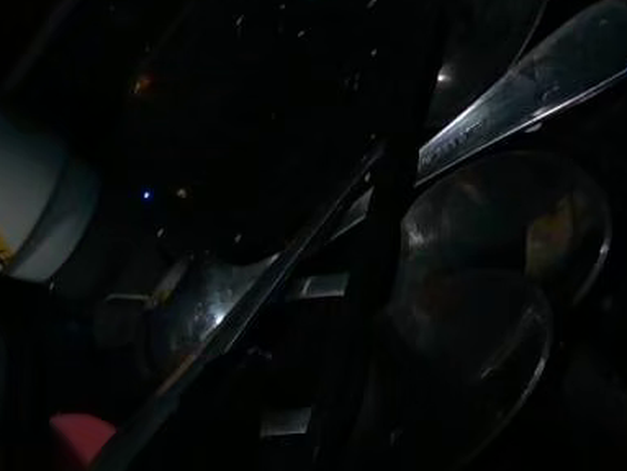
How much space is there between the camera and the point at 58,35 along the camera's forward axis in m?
0.374

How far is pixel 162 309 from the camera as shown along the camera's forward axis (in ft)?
0.789

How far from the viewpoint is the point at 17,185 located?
31.3 centimetres

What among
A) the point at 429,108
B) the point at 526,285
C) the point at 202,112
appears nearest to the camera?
the point at 526,285

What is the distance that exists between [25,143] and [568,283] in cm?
27.9

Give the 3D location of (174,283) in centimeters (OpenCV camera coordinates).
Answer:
(-4.9, 1.7, 24.4)

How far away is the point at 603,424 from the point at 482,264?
0.129ft

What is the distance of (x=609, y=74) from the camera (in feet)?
0.445

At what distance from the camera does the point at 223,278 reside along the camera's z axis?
8.65 inches

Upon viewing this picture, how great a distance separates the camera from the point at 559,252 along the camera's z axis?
0.357 feet

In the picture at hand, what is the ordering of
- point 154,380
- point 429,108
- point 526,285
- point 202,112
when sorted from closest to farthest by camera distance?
point 526,285 → point 429,108 → point 154,380 → point 202,112

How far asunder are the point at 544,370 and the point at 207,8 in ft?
1.010

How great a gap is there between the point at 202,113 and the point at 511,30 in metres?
0.176

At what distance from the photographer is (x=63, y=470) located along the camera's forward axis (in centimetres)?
21.4

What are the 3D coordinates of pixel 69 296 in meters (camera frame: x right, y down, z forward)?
(-0.109, 0.028, 0.310)

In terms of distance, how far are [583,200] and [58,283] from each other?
0.889 ft

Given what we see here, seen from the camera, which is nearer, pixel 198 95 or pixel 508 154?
pixel 508 154

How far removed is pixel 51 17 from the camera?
372mm

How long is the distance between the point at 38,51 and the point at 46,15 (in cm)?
2.0

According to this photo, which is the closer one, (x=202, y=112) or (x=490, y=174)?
(x=490, y=174)

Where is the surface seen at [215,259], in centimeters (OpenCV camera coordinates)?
(-3.3, 0.8, 23.1)

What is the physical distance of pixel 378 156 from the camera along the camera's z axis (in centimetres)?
14.3

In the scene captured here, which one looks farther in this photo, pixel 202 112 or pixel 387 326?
pixel 202 112
